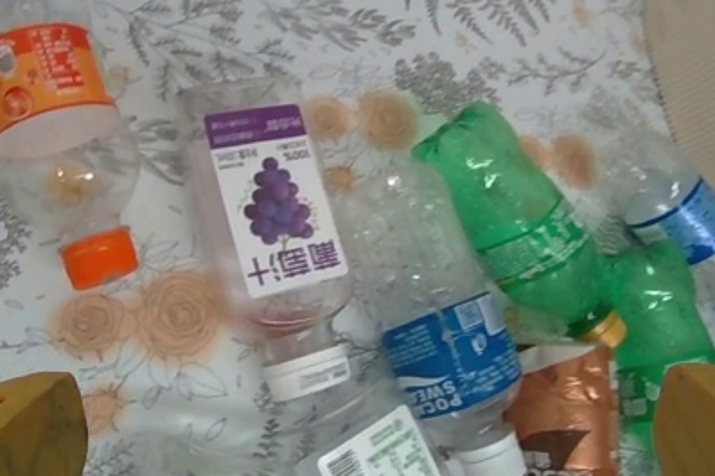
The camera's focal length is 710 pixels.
**Question:** To touch the orange-labelled bottle at (42, 78) and then the purple-labelled bottle at (277, 200), should the gripper travel to the right or left?
**Answer:** right

**Question:** Switching this landscape shot to portrait by rotating it 90 degrees to the left, is the purple-labelled bottle at (277, 200) above or below the blue label at (453, 358)?
**Answer:** below

**Question:** If y counts upward from the bottom of the image, does min(y of the brown bottle at (564, 446), y of the orange-labelled bottle at (42, 78)) equal the y of the brown bottle at (564, 446)?
**Answer:** yes

**Question:** If this photo were rotated 90 degrees counterclockwise, would the blue label at (453, 358) be above or below the brown bottle at (564, 446)?
**Answer:** below

**Question:** Suppose a toy car drives from the orange-labelled bottle at (42, 78) straight to the photo's right side. Does it have to cross the middle of the photo?
**Answer:** yes

